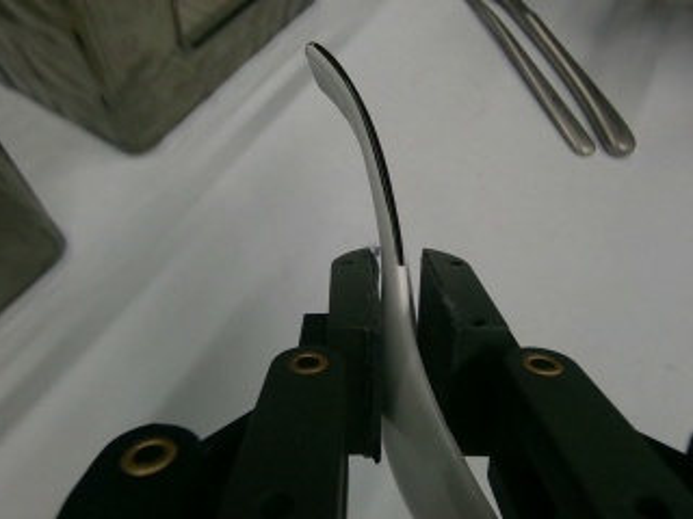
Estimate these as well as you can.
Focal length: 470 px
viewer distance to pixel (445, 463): 7 cm
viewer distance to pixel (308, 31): 25 cm
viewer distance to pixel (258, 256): 19 cm
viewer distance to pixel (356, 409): 8 cm
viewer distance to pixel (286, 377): 7 cm
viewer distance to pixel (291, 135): 22 cm
